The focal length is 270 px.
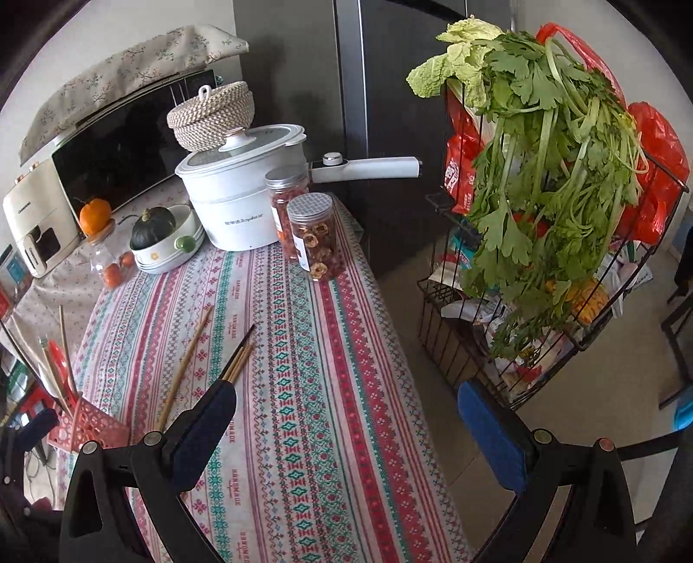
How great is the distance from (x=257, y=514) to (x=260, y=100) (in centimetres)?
91.2

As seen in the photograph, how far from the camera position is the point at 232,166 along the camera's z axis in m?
0.309

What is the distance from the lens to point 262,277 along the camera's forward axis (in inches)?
15.79

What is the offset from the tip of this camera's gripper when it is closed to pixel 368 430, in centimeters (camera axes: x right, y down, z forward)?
(1.8, 8.7, 11.2)

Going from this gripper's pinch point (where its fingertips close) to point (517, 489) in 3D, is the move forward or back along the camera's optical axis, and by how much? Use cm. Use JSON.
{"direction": "back", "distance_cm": 7.7}

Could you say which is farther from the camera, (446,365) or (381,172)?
(446,365)

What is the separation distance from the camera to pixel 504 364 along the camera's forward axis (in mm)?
335

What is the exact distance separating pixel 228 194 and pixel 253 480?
372mm

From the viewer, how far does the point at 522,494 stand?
4.3 centimetres

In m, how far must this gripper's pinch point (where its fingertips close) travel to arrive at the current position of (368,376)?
0.160

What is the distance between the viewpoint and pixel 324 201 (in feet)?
1.039

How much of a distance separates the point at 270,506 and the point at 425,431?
0.570ft

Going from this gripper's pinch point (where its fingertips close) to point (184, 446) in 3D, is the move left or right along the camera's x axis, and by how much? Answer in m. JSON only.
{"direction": "left", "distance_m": 0.053}

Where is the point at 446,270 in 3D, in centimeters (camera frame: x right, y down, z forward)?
(17.0, -6.0, 44.0)

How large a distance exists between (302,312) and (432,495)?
0.271 meters

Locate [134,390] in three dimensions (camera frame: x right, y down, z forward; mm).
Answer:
(-307, 123, 277)

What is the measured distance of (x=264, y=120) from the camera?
0.642 meters

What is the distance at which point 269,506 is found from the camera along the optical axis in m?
0.195

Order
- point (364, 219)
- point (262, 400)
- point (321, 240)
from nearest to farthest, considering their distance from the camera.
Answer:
1. point (262, 400)
2. point (321, 240)
3. point (364, 219)

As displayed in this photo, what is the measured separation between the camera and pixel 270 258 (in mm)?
431

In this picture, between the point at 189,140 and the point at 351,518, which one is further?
the point at 189,140

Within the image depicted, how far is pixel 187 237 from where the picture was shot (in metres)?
0.381

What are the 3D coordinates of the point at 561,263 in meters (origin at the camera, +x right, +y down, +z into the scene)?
(0.132, -0.026, 0.125)

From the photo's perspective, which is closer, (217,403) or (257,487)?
(217,403)

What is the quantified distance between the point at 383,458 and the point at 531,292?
19.6 centimetres

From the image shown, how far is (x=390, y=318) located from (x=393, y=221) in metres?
0.413

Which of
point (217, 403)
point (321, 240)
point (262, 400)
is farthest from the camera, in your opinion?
point (321, 240)
